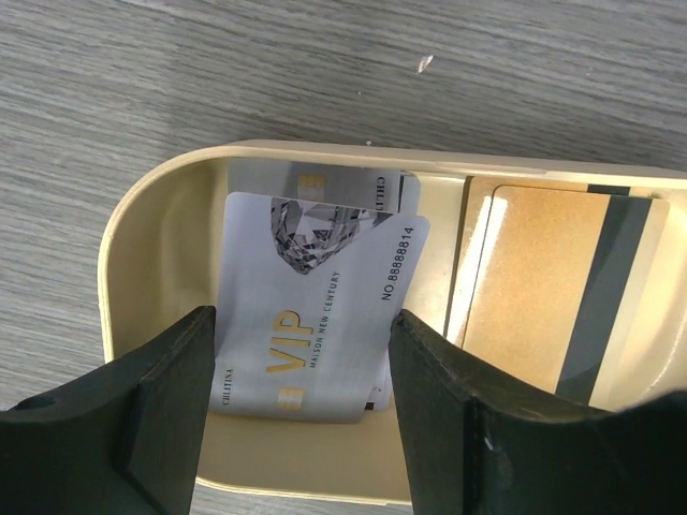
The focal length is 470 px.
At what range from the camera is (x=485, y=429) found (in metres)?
0.07

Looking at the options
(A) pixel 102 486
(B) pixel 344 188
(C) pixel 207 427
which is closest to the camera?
(A) pixel 102 486

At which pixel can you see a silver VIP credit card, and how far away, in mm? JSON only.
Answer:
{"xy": [322, 311], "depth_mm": 138}

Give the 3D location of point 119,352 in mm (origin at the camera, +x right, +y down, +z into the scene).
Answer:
(-62, 26, 123)

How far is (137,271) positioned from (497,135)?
0.12 meters

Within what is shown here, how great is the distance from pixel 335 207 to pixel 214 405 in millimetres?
82

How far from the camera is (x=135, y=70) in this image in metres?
0.14

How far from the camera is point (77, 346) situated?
17.0cm

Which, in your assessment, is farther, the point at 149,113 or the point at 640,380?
the point at 640,380

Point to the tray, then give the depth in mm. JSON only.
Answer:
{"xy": [141, 224], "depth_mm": 127}

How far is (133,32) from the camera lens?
13.8 cm

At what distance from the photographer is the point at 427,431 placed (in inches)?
3.89

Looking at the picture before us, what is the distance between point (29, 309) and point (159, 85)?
0.321 feet

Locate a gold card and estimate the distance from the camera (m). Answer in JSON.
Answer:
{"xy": [536, 290], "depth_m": 0.158}

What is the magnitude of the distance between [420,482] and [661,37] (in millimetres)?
142

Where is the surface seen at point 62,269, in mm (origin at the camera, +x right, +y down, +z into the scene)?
(-102, 4, 161)

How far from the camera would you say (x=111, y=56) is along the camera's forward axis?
140mm

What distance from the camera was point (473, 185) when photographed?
14.8 cm

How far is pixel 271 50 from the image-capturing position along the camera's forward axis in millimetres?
141
